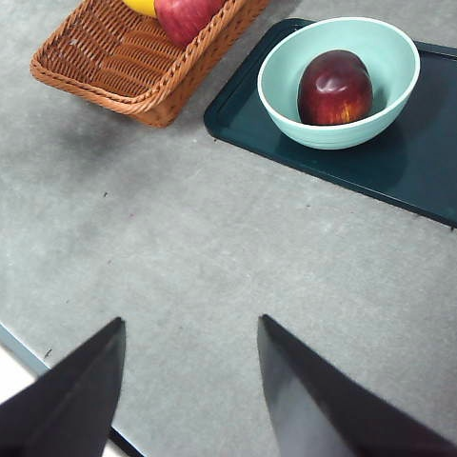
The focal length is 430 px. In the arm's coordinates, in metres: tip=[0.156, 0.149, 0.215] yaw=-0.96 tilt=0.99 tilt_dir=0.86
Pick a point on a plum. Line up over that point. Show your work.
Plum: at (334, 88)
Going straight down, the gripper lands at: (296, 430)
Offset right in the image ~ 0.068 m
Offset up in the image ~ 0.227 m
Image right, in the arm's axes = (cos(yaw), sin(yaw)) = (cos(-0.96), sin(-0.96)) = (0.574, -0.819)
Image up, in the arm's axes = (-sin(yaw), cos(yaw)) = (0.819, 0.574)
Move = offset right * image right + offset up * image up = 0.068 * (0.574, -0.819) + 0.227 * (0.819, 0.574) = (0.225, 0.075) m
New position = tip + move = (0.156, 0.149) + (0.225, 0.075) = (0.381, 0.224) m
Length of the move = sqrt(0.225**2 + 0.075**2) = 0.237 m
Lined up before moving (within 0.02 m)? 0.237 >= 0.02, so no
